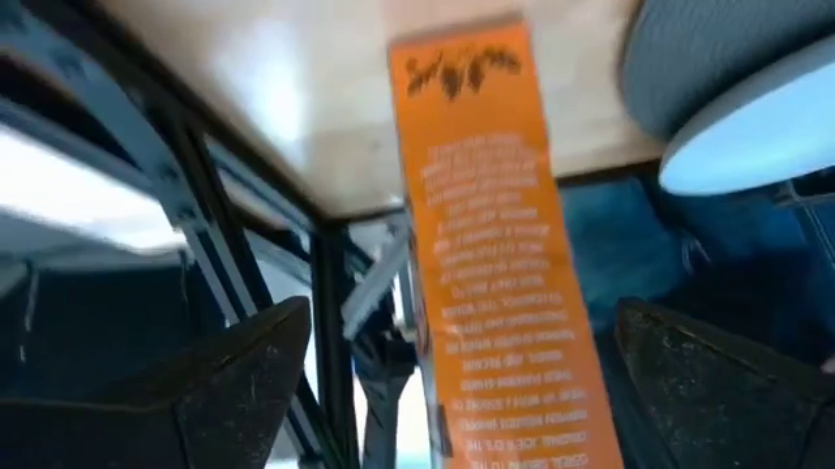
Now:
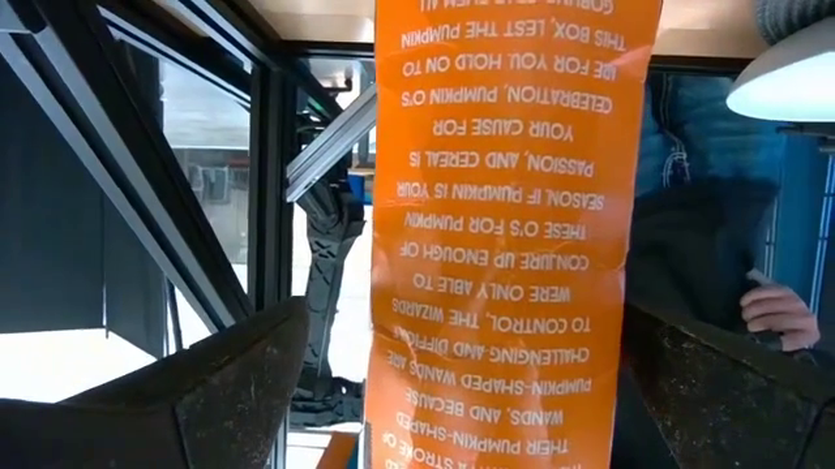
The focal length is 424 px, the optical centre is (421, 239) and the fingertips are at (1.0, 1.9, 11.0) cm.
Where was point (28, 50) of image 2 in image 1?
[206, 246]
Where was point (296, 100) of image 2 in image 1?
[343, 260]
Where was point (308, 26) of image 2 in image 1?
[347, 205]
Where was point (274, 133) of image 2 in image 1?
[329, 286]
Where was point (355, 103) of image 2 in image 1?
[385, 250]
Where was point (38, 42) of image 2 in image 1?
[211, 238]
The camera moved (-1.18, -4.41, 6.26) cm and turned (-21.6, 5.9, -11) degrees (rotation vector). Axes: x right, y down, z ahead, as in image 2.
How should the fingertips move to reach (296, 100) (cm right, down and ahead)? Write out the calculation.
Match in image 1: (343, 260)
Lens distortion: small
Corrected for the turn = (343, 260) rotated by (21.6, -5.9, 11) degrees = (304, 72)
Parallax in y = 72 - 100 = -28 px
Pixels from centre = 72 - 239 = -167 px
Depth = (focal length * move down - pixels from centre * move ahead) / parallax = (424 * (-4.41) - (-167) * 6.26) / (-28) = (-1869.84 - (-1045.42)) / (-28) = -824.42 / (-28) = 29.4 cm
Right of the camera = (x - centre x) * depth / focal length = (296 - 421) * 29.4 / 424 = -8.7 cm
Down from the camera = (y - centre y) * depth / focal length = (100 - 239) * 29.4 / 424 = -9.6 cm
From the fingertips = (right, down, depth) - fingertips = (-8.7, -9.6, 29.4) - (1.0, 1.9, 11.0) = (-9.7, -11.5, 18.4) cm
Between the fingers? no
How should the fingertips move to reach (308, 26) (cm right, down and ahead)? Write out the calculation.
Match in image 1: (347, 205)
Lens distortion: small, but there's too little parallax to triangulate reliably
Depth ~ 26.3 cm
Right of the camera = (x - centre x) * depth / focal length = (308 - 421) * 26.3 / 424 = -7.0 cm
Down from the camera = (y - centre y) * depth / focal length = (26 - 239) * 26.3 / 424 = -13.2 cm
From the fingertips = (right, down, depth) - fingertips = (-7.0, -13.2, 26.3) - (1.0, 1.9, 11.0) = (-8.0, -15.1, 15.3) cm
Between the fingers? no
